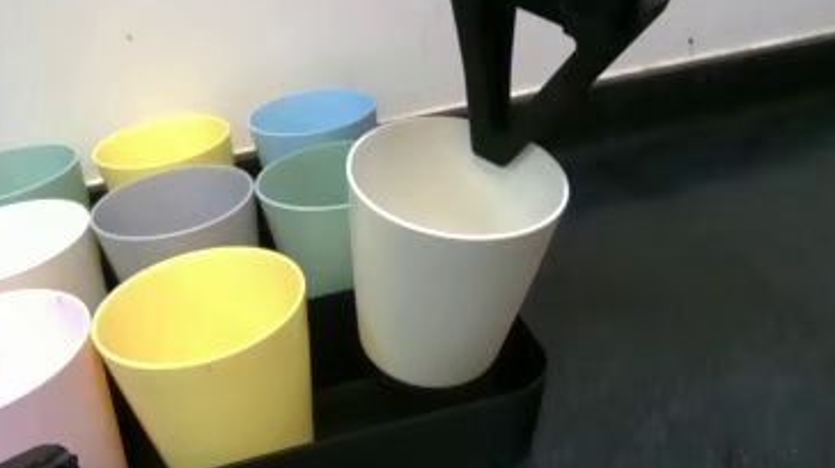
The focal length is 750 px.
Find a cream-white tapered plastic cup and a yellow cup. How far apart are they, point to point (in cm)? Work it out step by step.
Cream-white tapered plastic cup: at (420, 239), depth: about 23.0 cm
Yellow cup: at (212, 379), depth: about 23.6 cm
Gap in the image plane: about 7.9 cm
Depth gap = 23.6 - 23.0 = 0.6 cm
Straight-line distance = sqrt(gap in the image plane^2 + depth gap^2) = sqrt(7.9^2 + 0.6^2) = 7.9 cm
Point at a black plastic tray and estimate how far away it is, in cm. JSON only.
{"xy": [404, 437], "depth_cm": 27.0}
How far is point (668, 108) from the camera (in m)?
0.54
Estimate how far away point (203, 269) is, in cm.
29.0
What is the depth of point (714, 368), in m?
0.33
